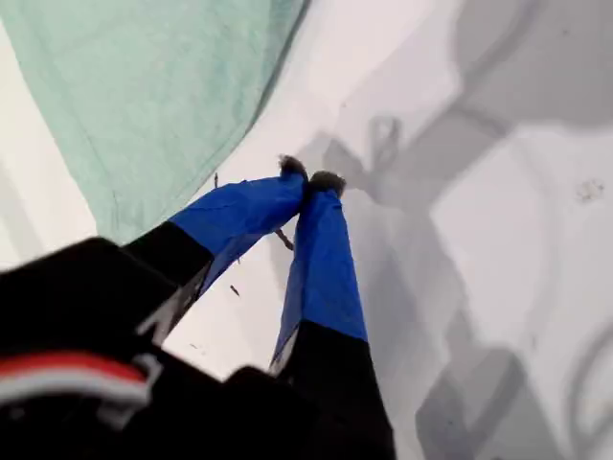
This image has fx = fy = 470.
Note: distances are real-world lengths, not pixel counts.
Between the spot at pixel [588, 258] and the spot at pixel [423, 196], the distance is 4.6 cm.
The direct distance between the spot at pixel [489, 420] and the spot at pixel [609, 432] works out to 3.2 cm.
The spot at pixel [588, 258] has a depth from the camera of 12.4 cm.
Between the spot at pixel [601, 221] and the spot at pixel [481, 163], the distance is 3.3 cm.
